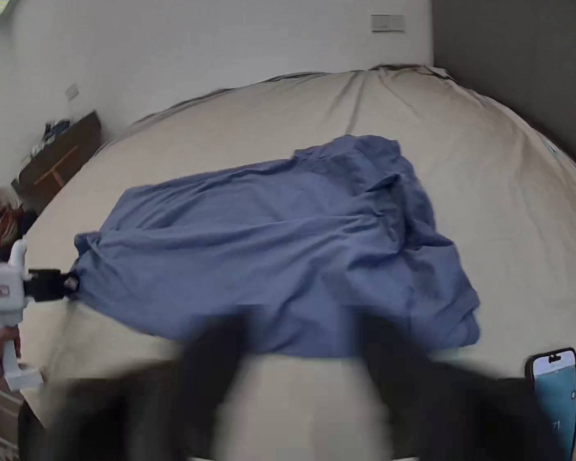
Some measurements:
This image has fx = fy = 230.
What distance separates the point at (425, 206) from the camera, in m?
0.247 m
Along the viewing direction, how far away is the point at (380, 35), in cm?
83.8 cm
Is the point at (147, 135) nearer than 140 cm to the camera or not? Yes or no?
yes
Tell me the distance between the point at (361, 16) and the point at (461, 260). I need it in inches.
48.7 in
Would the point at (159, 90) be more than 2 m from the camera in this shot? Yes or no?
no
